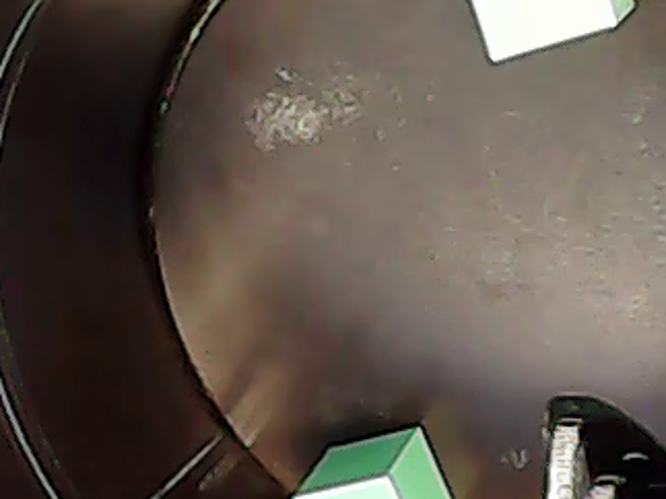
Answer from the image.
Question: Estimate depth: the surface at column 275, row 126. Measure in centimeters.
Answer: 24.8 cm

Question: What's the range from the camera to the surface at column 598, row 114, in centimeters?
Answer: 22.2 cm

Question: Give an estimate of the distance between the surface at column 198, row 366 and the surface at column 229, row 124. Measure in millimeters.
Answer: 62 mm

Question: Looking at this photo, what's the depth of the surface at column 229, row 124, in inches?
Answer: 9.9 in

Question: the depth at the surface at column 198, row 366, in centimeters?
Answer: 27.6 cm

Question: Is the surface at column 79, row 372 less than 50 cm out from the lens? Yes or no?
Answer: yes

